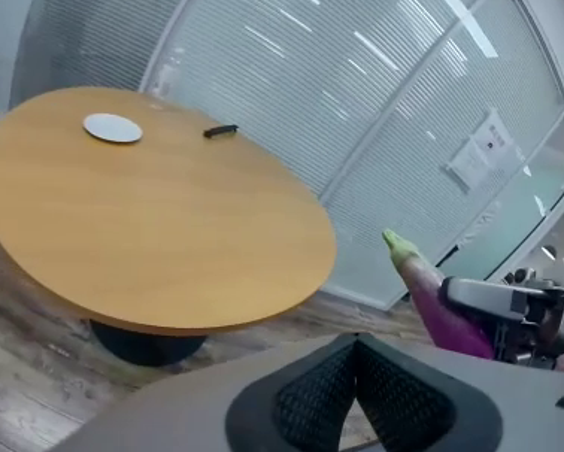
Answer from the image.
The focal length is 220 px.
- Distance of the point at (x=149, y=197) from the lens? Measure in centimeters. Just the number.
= 44.5
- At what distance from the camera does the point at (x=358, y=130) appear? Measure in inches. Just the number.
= 40.9
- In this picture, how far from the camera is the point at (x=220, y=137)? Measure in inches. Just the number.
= 34.9
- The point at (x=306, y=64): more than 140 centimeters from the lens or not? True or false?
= False
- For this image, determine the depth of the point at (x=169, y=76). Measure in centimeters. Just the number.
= 71.2
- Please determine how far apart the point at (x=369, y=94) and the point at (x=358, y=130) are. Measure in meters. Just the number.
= 0.187
